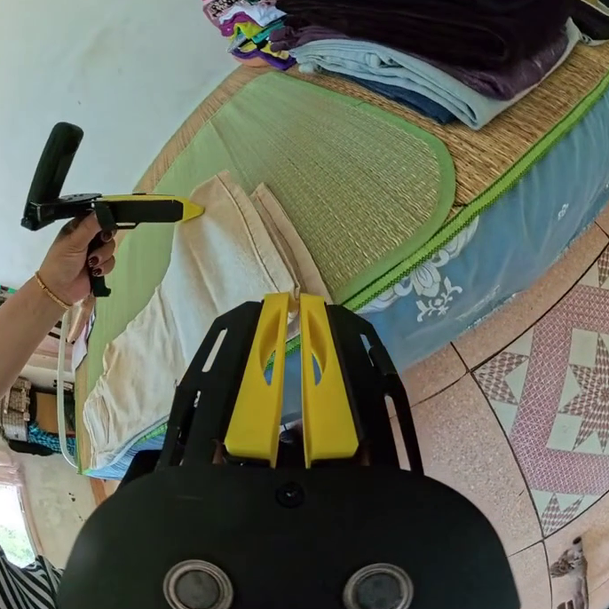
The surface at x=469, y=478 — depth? The distance between the lens and the surface at x=469, y=478 is 48.8 centimetres.
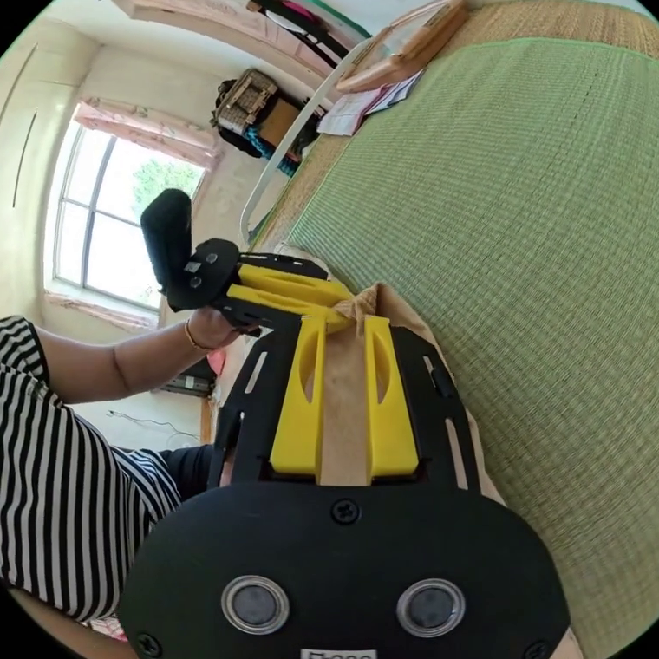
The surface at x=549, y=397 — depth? The distance between the lens and the surface at x=549, y=397 is 11.4 centimetres.
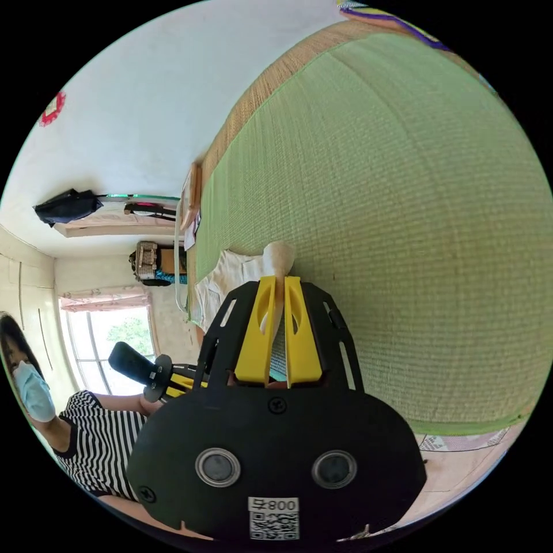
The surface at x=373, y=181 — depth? The distance between the lens and the surface at x=373, y=181 is 14.8 centimetres.
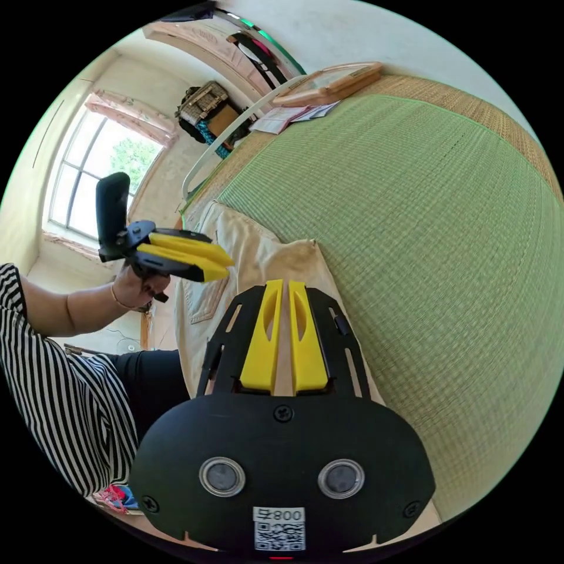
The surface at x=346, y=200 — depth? The distance between the lens and the surface at x=346, y=200 is 20.4 centimetres.
